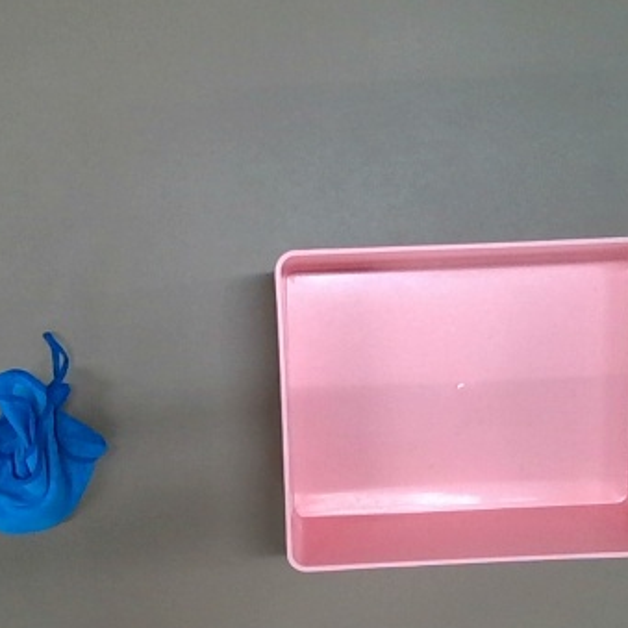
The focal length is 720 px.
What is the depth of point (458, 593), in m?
0.64
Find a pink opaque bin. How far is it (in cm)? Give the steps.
Pixel: (495, 401)
Edge pixels: (497, 246), (510, 559)
Size in the image = √((510 − 497)² + (559 − 246)²) = 313 px
Actual size ≈ 25.2 cm
Depth = focal length × actual size / size in the image = 720 × 25.2 / 313 = 58.0 cm
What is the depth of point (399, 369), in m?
0.61
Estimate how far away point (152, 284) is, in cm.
60.4
